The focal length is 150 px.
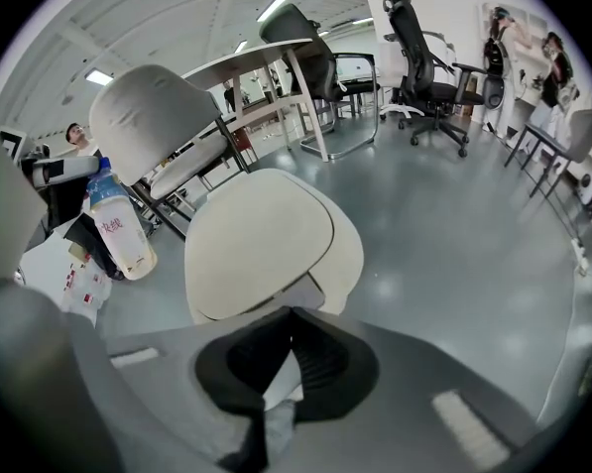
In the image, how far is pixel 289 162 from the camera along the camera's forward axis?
3.757ft

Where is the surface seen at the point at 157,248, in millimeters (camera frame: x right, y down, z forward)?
(-1193, 111, 1009)

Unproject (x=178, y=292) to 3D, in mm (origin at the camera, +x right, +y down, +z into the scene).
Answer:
(-652, 317, 685)

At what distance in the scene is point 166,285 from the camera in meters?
0.74

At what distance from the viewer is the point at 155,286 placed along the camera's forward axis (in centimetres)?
76.2

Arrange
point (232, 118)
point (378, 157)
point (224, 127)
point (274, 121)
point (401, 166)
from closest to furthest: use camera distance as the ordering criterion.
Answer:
point (224, 127)
point (401, 166)
point (378, 157)
point (232, 118)
point (274, 121)

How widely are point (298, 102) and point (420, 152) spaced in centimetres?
91.5

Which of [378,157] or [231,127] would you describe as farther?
[378,157]

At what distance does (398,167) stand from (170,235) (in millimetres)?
1793

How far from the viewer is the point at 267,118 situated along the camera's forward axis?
3.49 m

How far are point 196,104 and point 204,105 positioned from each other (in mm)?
39

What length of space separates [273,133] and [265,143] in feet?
1.86

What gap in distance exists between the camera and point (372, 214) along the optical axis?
0.64 meters

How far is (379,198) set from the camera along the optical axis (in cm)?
68.1

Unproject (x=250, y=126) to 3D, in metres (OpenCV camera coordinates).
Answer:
(-1.229, -3.009, 3.436)

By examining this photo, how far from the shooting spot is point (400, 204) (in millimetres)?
628

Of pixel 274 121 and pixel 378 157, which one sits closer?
pixel 378 157

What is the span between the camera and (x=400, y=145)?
91.6cm

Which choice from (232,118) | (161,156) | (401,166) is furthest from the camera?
(232,118)

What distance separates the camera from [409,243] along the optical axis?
515mm

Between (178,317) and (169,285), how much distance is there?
0.27 m

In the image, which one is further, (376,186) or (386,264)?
(376,186)

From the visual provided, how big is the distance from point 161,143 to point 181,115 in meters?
0.10
